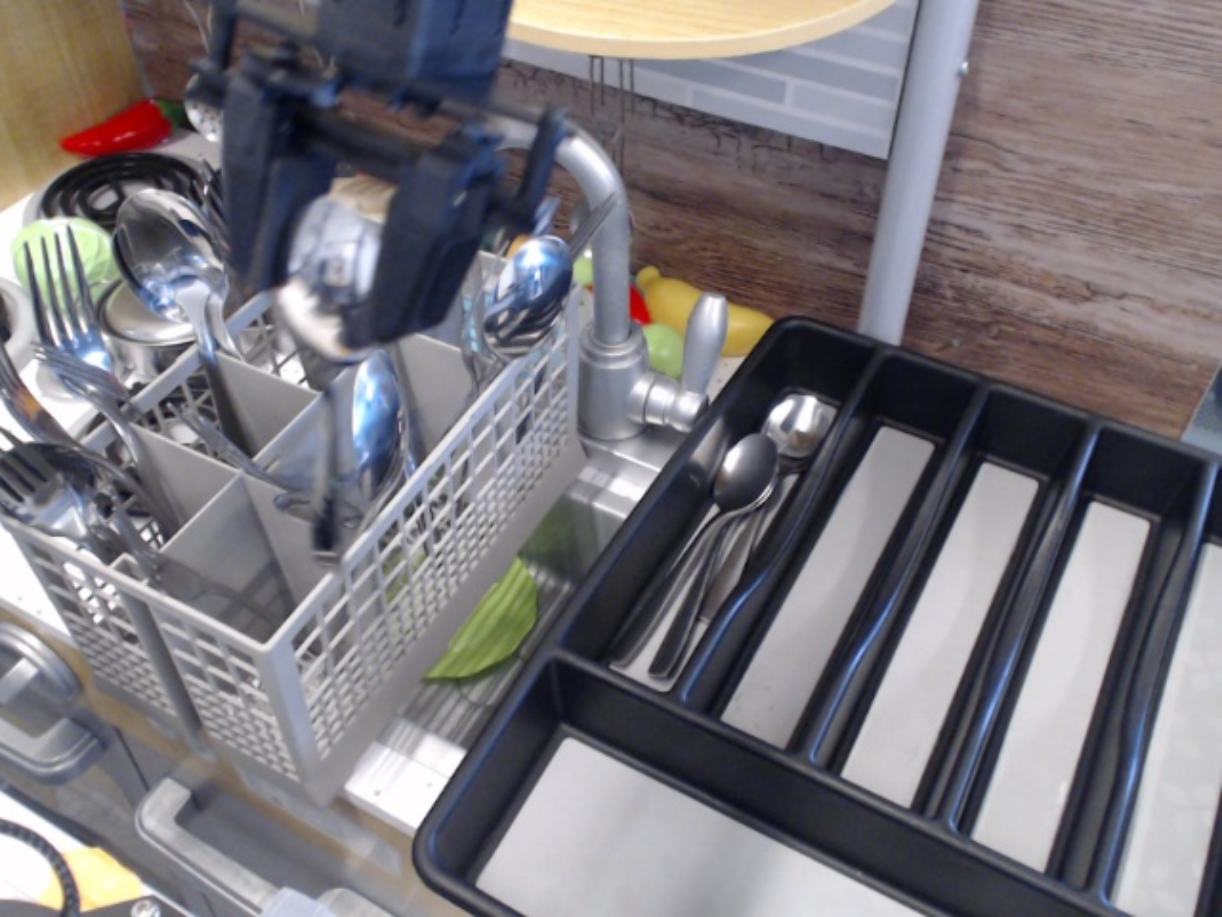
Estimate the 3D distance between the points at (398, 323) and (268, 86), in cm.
6.4
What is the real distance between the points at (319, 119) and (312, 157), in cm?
1.9
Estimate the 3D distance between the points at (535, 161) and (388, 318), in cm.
5.3
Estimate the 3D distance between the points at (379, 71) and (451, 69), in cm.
2.1
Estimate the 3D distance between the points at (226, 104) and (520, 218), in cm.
8.4
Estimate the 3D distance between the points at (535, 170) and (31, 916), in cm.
20.1
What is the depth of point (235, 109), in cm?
28.1
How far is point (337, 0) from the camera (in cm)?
26.7
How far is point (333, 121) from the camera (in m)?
0.28
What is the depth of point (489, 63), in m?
0.30
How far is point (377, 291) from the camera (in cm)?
28.3
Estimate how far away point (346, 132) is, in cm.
28.3
